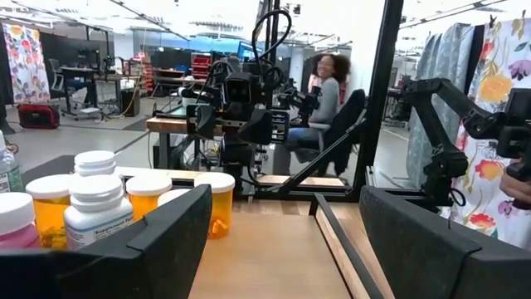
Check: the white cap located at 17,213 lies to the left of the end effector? Yes.
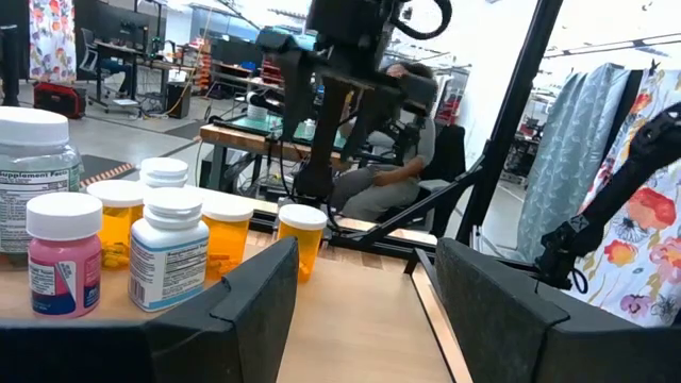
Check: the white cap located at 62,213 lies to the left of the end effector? Yes.
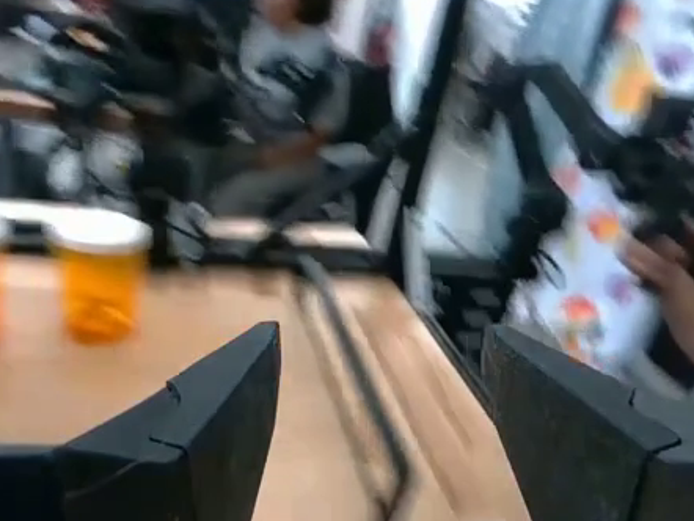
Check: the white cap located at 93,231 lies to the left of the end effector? Yes.
